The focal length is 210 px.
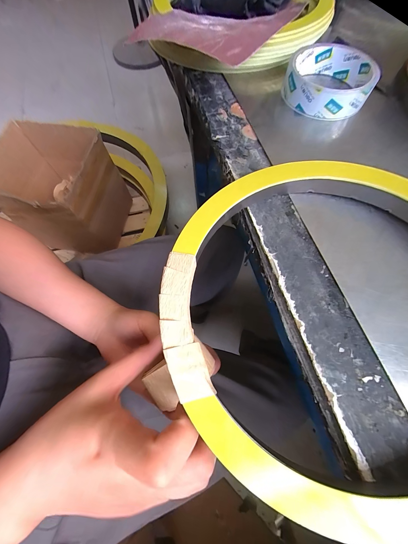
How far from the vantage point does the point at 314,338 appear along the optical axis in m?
0.14

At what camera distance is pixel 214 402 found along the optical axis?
4.64 inches

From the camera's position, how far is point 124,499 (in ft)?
0.42

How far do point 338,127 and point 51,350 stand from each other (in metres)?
0.41

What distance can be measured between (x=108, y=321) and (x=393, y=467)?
254mm

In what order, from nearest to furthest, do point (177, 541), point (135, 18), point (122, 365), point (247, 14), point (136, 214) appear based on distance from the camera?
1. point (122, 365)
2. point (247, 14)
3. point (177, 541)
4. point (136, 214)
5. point (135, 18)

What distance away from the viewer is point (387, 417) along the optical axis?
124mm

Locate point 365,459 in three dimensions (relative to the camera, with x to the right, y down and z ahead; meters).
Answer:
(0.089, 0.103, 0.117)

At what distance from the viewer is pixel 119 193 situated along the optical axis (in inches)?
34.58

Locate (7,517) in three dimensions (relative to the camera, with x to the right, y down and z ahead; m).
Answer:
(-0.123, 0.154, 0.133)

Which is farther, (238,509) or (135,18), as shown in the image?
(135,18)

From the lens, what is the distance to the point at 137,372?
6.73 inches

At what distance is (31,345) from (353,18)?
633 millimetres

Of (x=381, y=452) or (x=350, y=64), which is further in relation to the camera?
(x=350, y=64)

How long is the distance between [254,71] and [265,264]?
0.796ft

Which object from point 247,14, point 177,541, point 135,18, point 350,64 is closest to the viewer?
point 350,64

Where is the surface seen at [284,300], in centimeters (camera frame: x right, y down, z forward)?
(5.9, 2.1, 15.5)

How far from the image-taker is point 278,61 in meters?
0.25

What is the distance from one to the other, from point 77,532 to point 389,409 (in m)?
0.40

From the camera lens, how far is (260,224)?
17.8 centimetres

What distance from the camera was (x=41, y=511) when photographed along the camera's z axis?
136 mm

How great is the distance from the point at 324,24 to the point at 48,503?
20.39 inches

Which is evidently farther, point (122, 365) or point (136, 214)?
point (136, 214)
